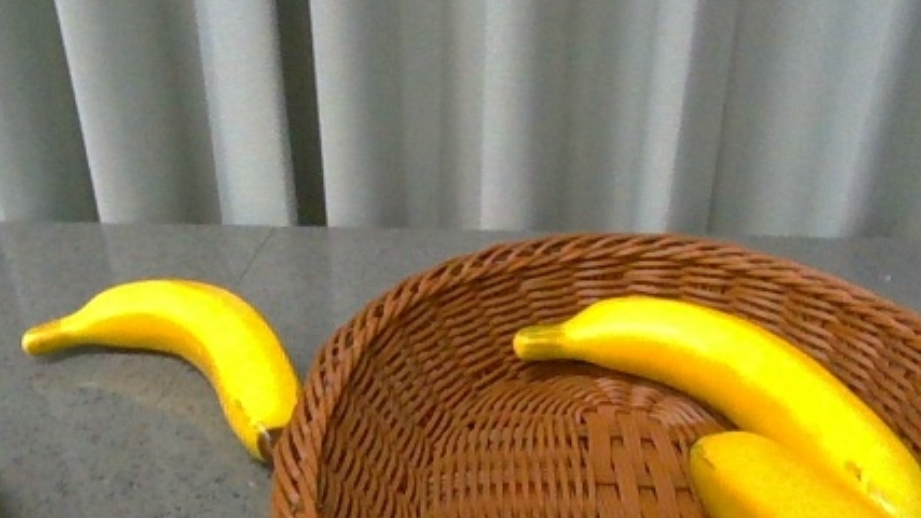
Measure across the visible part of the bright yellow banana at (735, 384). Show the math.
True size ≈ 15.4 cm
Opposite edges: (579, 315), (916, 464)
Apparent size = √((916 − 579)² + (464 − 315)²) = 368 px
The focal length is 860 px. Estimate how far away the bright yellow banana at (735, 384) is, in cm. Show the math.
Distance from the camera = focal length × true size ÷ apparent size = 860 × 15.4 ÷ 368 = 36.0 cm
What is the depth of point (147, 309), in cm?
44.2
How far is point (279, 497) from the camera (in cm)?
26.1
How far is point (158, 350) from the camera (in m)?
0.466
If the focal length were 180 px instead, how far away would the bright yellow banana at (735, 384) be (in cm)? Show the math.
Distance from the camera = focal length × true size ÷ apparent size = 180 × 15.4 ÷ 368 = 7.5 cm
